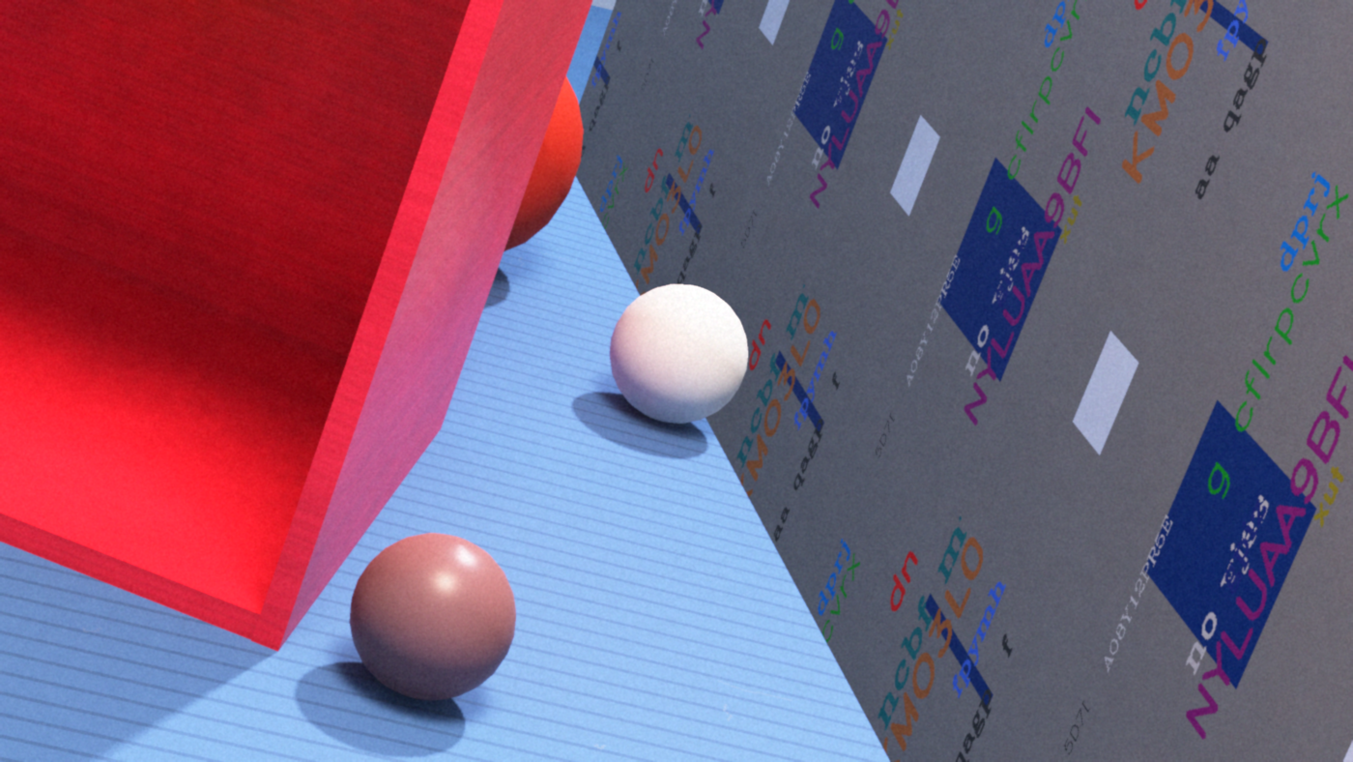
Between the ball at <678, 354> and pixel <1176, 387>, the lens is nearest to the ball at <678, 354>.
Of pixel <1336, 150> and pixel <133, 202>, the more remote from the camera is pixel <1336, 150>.
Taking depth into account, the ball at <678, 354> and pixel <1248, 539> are 39.4 centimeters apart.
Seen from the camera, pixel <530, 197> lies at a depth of 99.6 centimeters.
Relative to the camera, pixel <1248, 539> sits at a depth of 125.3 centimeters.
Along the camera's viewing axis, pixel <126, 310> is 86.3 centimeters out.
